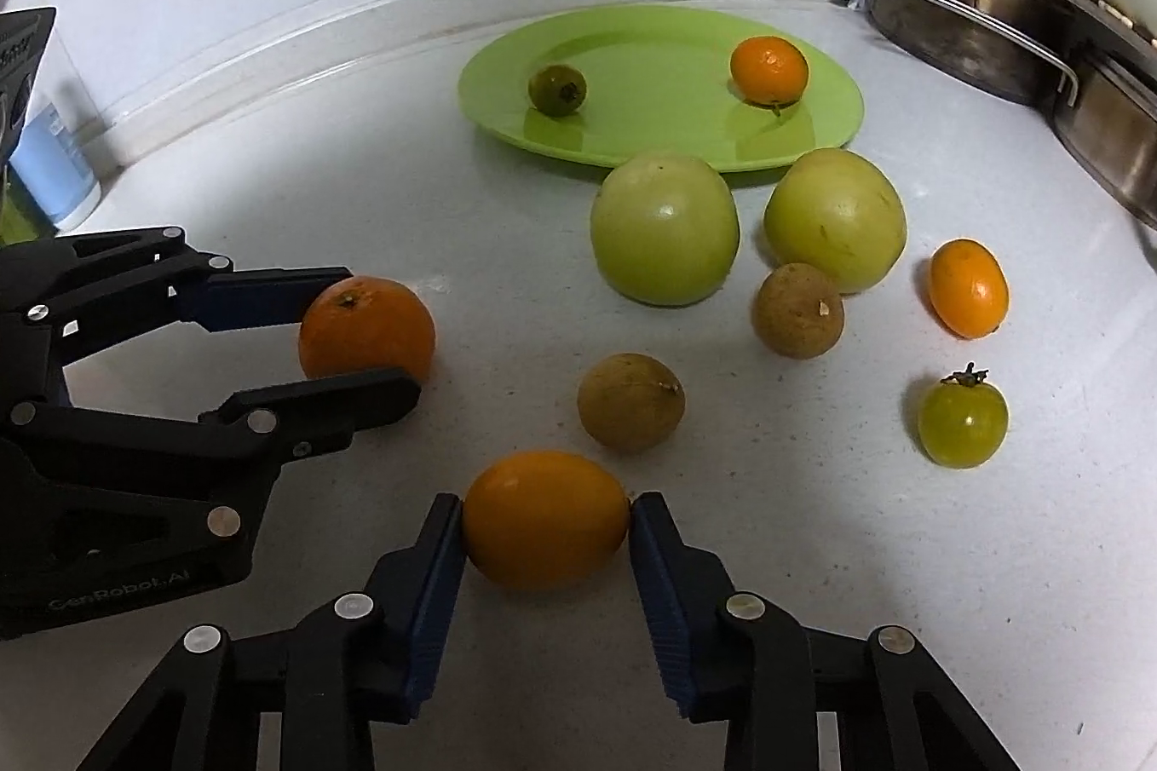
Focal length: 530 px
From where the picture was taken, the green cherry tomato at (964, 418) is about 109 mm away.
